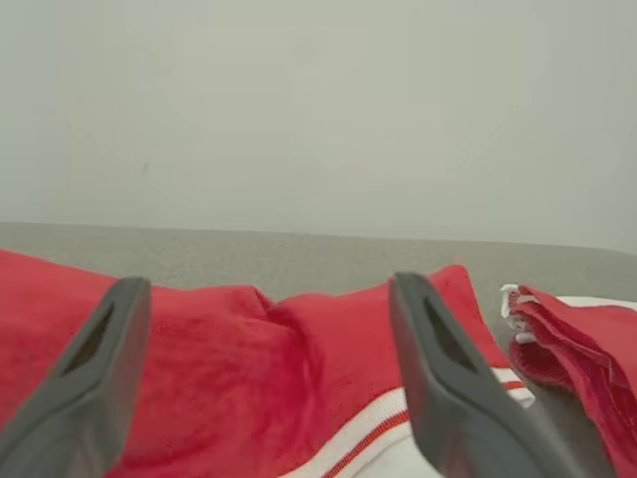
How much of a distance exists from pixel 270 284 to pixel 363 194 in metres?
0.290

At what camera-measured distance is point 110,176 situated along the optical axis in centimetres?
65.3

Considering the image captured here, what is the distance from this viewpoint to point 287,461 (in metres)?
0.218

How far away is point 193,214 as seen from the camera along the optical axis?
67.0cm

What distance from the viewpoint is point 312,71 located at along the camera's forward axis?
2.028ft

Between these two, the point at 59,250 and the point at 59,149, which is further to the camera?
the point at 59,149

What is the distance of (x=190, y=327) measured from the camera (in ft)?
0.728

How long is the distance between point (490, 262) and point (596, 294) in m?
0.079

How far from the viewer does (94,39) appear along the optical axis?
0.602 meters

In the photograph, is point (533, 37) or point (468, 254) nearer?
point (468, 254)

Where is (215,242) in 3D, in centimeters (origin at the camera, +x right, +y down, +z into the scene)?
(-8.1, 0.3, 46.5)

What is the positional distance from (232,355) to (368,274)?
214mm

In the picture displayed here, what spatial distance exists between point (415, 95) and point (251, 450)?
19.02 inches

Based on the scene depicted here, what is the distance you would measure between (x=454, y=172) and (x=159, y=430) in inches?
20.14

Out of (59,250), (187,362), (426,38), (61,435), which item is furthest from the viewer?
(426,38)

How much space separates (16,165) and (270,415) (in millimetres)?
547

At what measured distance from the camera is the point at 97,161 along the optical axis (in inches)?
25.49

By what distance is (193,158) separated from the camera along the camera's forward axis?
0.647 m

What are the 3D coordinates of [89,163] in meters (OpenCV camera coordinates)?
(-0.252, -0.084, 0.647)

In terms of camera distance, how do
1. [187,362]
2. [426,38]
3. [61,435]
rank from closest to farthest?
[61,435] < [187,362] < [426,38]

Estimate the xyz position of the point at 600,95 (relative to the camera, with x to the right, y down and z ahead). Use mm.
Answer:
(290, -147, 630)

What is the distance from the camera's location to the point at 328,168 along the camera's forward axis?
0.653m

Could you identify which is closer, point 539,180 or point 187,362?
point 187,362
